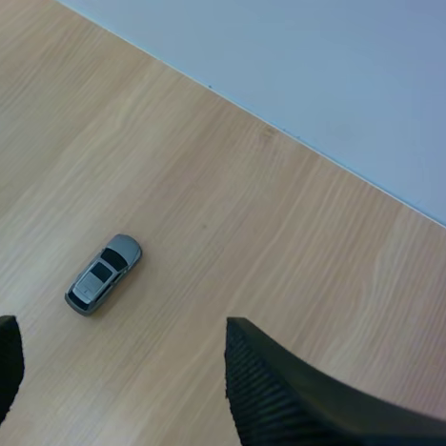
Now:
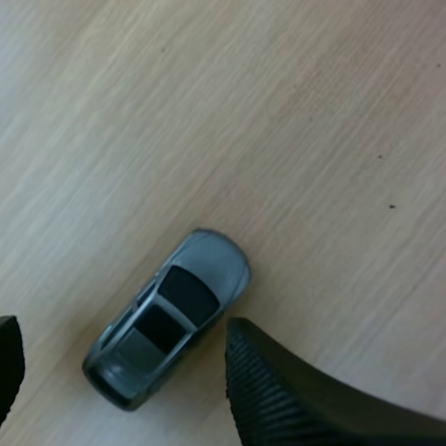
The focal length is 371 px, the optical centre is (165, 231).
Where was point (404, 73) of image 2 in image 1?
[208, 173]
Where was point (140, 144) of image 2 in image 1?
[93, 200]
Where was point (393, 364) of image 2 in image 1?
[206, 293]
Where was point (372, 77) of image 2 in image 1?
[195, 174]
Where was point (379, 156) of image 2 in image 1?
[199, 206]
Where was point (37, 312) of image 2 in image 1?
[39, 278]
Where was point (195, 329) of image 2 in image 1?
[117, 272]
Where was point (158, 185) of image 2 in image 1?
[101, 218]
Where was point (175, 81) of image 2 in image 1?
[110, 173]
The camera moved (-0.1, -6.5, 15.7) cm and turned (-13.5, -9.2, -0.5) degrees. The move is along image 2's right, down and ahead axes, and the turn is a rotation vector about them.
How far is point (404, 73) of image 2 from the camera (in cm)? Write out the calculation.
Match in image 1: (208, 173)
Lens distortion: small
Corrected for the turn = (208, 173) rotated by (13.5, 9.2, 0.5) degrees = (277, 75)
Disparity in x = 277 - 404 = -127 px
Pixels from centre = 277 - 165 = 112 px
Depth = (focal length * move right - pixels from centre * move ahead) / disparity = (371 * (-0.1) - 112 * 15.7) / (-127) = (-37.1 - 1758.4) / (-127) = -1795.5 / (-127) = 14.1 cm
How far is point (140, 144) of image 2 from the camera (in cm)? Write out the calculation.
Match in image 1: (93, 200)
Lens distortion: small
Corrected for the turn = (93, 200) rotated by (13.5, 9.2, 0.5) degrees = (152, 109)
Disparity in y = 109 - 144 = -35 px
Pixels from centre = 109 - 231 = -122 px
Depth = (focal length * move down - pixels from centre * move ahead) / disparity = (371 * (-6.5) - (-122) * 15.7) / (-35) = (-2411.5 - (-1915.4)) / (-35) = -496.1 / (-35) = 14.2 cm
